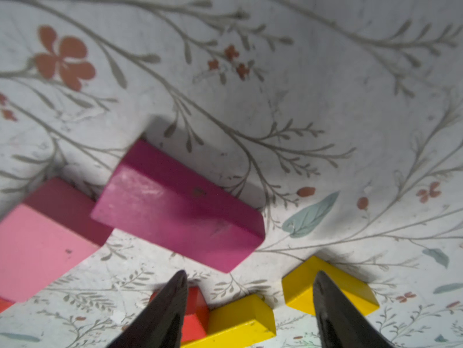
<question>What is the Euclidean distance from the gripper fingertips to the red cube located at [196, 313]?</question>
<answer>About 4.7 cm.</answer>
<question>How big is the gap between the gripper tips and the magenta block located at [179, 208]?</question>
<answer>About 5.2 cm.</answer>
